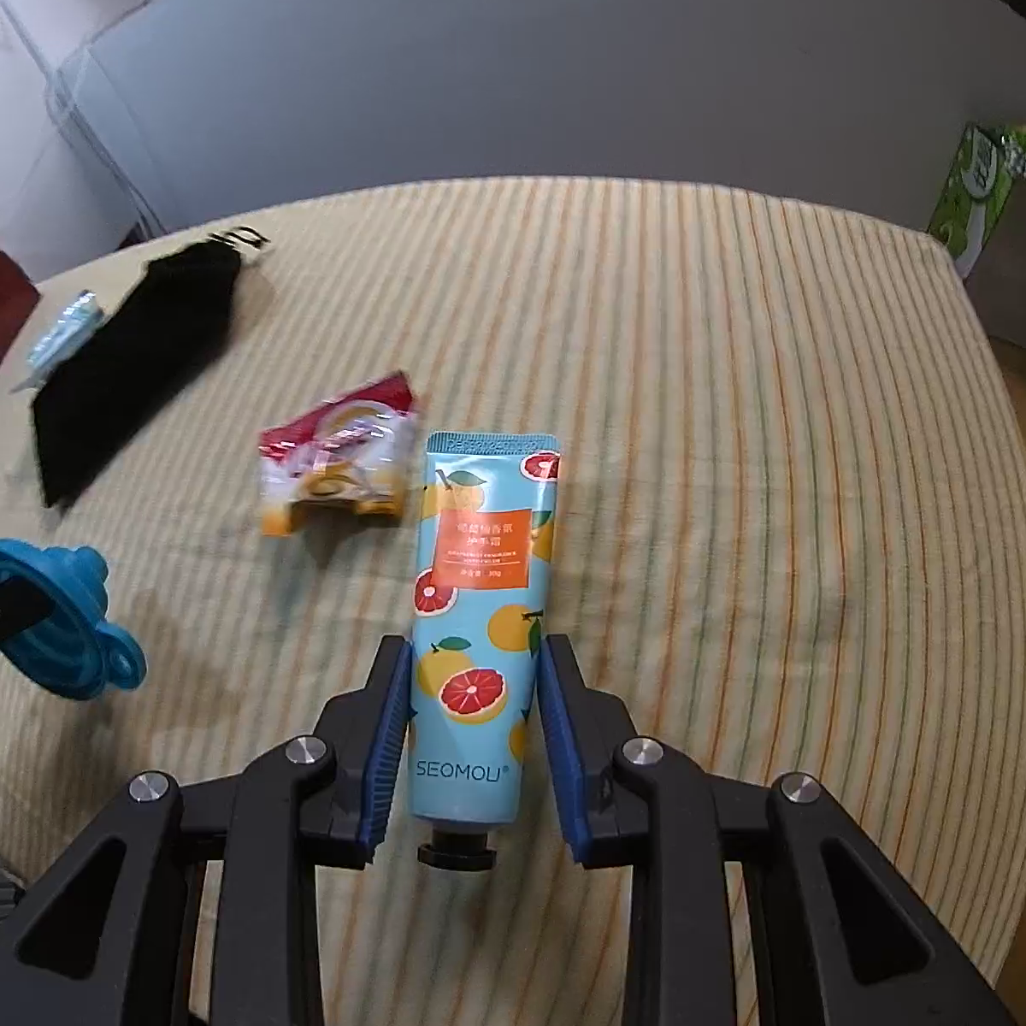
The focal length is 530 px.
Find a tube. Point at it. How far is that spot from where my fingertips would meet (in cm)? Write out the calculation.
Where the fingertips would meet: at (479, 661), depth ≈ 12.9 cm
Tube: at (484, 606), depth ≈ 12.6 cm
Ahead = object depth − fingertip depth = 12.6 − 12.9 = -0.3 cm
Right of the fingertips ≈ 0.1 cm
Down from the fingertips ≈ -1.5 cm
Total distance = √(ahead² + right² + down²) = √((-0.3)² + 0.1² + (-1.5)²) = 1.5 cm
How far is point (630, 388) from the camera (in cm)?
18.2
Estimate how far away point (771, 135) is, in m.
0.40
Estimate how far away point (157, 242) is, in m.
0.31
